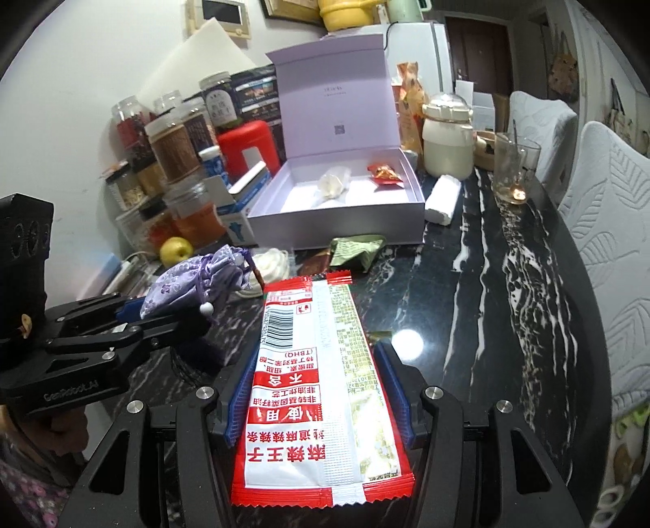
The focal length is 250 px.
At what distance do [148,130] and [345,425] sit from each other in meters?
0.405

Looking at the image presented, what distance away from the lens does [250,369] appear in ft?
0.306

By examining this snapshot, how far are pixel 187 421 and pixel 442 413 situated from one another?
0.079m

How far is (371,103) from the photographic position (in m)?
0.375

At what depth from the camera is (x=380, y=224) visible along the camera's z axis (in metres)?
0.283

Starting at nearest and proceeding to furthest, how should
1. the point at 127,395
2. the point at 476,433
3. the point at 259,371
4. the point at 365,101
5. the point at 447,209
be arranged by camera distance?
1. the point at 476,433
2. the point at 259,371
3. the point at 127,395
4. the point at 447,209
5. the point at 365,101

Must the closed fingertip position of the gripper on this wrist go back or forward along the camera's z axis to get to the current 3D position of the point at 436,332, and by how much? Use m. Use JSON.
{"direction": "forward", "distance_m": 0.076}

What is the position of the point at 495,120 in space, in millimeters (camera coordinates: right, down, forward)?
(636, -565, 602)

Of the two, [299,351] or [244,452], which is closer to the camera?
[244,452]

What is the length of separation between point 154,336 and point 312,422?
94mm

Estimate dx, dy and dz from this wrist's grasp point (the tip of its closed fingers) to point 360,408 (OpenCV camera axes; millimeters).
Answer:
(13, 9, -52)

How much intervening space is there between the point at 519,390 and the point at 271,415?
20.1cm

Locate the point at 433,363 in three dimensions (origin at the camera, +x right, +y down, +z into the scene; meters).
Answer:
(0.095, 0.072, 0.185)

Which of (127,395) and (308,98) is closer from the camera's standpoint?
(127,395)

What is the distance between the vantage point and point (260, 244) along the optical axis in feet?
1.087

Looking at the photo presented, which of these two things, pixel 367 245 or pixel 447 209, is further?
pixel 447 209

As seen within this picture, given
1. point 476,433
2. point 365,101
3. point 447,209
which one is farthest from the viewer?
point 365,101

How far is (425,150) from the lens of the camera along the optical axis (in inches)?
15.18

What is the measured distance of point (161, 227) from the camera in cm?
34.5

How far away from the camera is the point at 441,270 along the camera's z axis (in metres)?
0.254

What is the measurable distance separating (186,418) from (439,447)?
75mm

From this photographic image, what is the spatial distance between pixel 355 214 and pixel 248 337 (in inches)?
7.04

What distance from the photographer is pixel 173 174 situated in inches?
11.68

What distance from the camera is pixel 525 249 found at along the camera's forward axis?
24.6cm

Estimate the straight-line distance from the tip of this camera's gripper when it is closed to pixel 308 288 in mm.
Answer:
36

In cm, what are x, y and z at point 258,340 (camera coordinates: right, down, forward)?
(-2.8, 2.9, 11.1)

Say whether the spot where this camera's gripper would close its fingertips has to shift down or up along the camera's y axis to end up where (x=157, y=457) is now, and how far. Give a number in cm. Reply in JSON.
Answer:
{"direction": "down", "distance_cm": 2.3}
